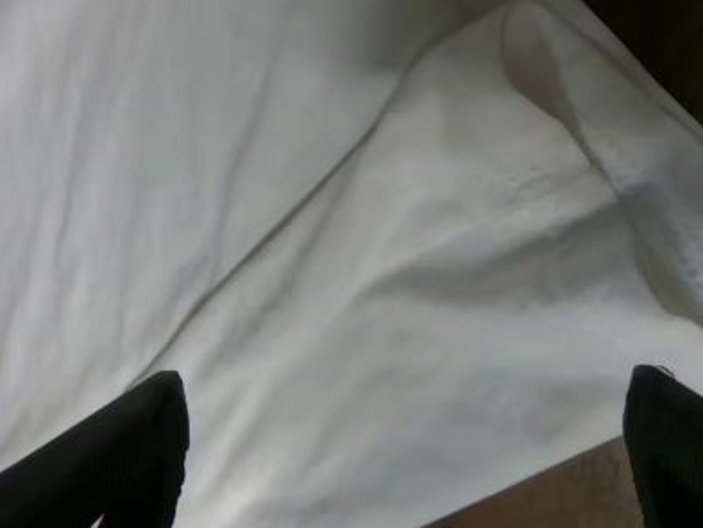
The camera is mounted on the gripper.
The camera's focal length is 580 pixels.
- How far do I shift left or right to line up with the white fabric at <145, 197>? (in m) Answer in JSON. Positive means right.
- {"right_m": -0.099}
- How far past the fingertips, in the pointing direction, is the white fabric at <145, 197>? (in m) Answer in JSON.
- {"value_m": 0.131}
